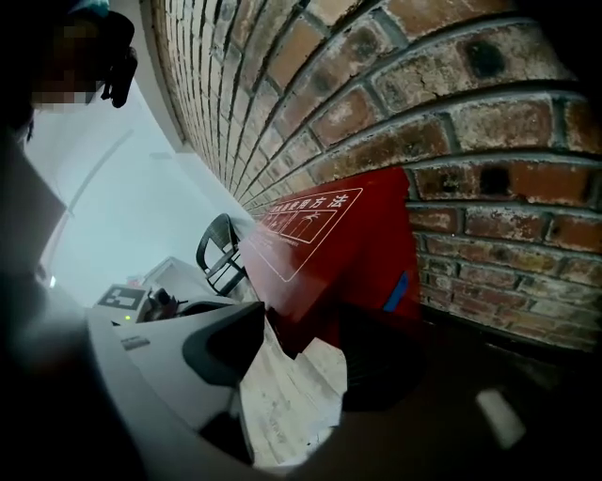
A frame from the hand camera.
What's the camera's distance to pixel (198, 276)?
129.9 centimeters
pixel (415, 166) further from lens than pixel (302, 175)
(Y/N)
N
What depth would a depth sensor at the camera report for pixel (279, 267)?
12.8 centimeters
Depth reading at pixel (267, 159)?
36.2 centimeters
